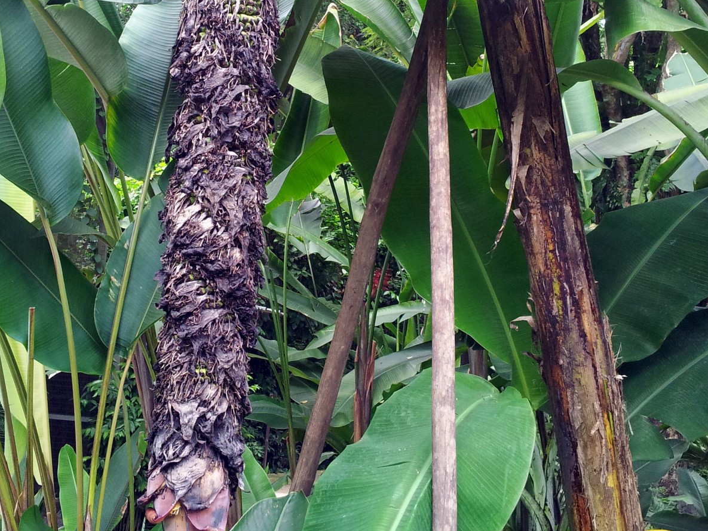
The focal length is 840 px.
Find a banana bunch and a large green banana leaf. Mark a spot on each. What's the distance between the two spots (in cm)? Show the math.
Banana bunch: pixel (217, 97), depth ~ 145.8 cm
Large green banana leaf: pixel (410, 210), depth ~ 196.8 cm
Difference across the image ~ 43.8 cm
Depth difference = 196.8 - 145.8 = 51.0 cm
Straight-line distance = sqrt(difference across the image**2 + depth difference**2) = sqrt(43.8**2 + 51.0**2) = 67.2 cm
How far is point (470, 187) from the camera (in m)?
1.900
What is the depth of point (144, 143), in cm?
197.9
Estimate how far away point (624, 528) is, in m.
1.617
